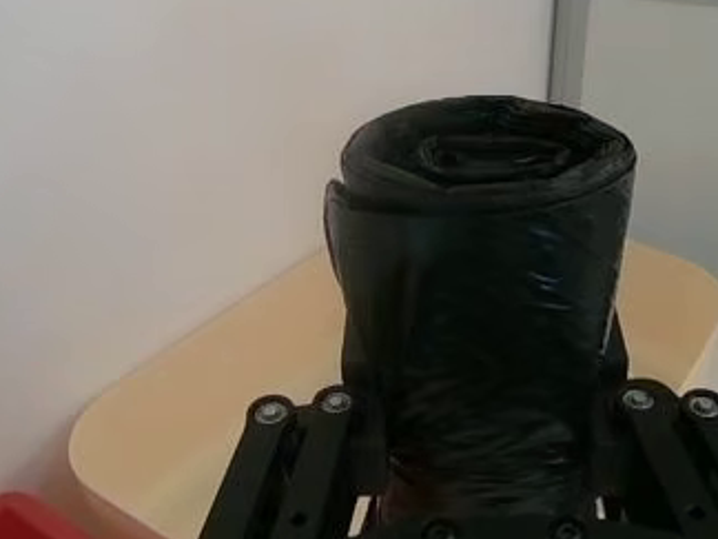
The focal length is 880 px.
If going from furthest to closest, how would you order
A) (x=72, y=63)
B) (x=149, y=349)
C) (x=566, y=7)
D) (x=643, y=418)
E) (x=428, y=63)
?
1. (x=566, y=7)
2. (x=428, y=63)
3. (x=149, y=349)
4. (x=72, y=63)
5. (x=643, y=418)

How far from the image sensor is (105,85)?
414mm

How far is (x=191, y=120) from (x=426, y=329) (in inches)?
13.16

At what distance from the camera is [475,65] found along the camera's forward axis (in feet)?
2.218

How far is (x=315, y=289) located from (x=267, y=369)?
0.201ft

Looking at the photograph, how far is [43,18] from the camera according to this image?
37.8cm

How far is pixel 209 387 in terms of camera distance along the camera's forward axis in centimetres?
52.0

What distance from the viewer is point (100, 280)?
1.481 feet

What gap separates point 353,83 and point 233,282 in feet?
0.483

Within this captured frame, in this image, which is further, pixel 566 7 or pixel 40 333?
pixel 566 7

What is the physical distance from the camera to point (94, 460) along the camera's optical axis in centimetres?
43.5

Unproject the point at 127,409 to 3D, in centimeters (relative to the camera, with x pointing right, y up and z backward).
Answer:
(-11.8, -7.2, -46.8)

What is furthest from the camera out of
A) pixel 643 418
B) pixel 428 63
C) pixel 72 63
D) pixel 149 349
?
pixel 428 63

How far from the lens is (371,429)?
6.41 inches

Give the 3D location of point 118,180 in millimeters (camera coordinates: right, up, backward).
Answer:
(-116, 43, -440)

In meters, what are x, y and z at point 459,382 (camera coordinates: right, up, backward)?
(0.019, -0.021, -0.159)

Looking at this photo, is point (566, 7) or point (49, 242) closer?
point (49, 242)

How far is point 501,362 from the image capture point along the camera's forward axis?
0.509ft

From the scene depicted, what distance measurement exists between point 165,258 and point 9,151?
0.112 m

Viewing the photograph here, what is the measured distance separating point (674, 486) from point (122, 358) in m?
0.379

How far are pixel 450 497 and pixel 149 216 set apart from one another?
0.331 meters

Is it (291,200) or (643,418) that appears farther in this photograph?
(291,200)

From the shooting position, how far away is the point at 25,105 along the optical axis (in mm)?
384
